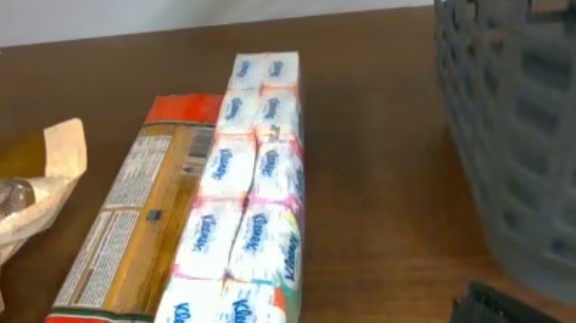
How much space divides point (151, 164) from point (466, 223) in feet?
0.731

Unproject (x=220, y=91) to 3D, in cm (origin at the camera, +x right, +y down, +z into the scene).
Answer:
(-7.1, -7.4, 48.1)

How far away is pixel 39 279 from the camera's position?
304mm

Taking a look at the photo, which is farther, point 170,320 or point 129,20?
point 129,20

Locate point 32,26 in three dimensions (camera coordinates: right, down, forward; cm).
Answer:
(-36.3, -19.2, 61.7)

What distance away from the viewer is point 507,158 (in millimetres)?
223

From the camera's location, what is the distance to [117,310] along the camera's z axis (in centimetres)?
24.7

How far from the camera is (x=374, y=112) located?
1.404 feet

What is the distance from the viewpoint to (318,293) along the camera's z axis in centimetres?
28.6

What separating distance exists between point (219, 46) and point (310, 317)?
38.1 cm

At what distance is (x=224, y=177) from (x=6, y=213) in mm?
166

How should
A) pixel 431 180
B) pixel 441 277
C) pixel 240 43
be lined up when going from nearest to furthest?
1. pixel 441 277
2. pixel 431 180
3. pixel 240 43

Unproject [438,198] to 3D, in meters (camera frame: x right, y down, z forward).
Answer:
(0.103, 0.026, 0.340)

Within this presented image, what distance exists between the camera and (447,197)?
0.341 meters

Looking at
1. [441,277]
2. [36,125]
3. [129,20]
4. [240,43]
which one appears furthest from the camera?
[129,20]

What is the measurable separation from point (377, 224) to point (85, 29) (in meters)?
0.506

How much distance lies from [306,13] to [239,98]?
1.068 feet

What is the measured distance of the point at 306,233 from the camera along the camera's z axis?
0.323 metres

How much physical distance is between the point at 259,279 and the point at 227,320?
0.080 feet

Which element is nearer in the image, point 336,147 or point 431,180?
point 431,180

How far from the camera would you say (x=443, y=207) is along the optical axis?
33.4 centimetres

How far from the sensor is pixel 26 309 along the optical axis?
286mm
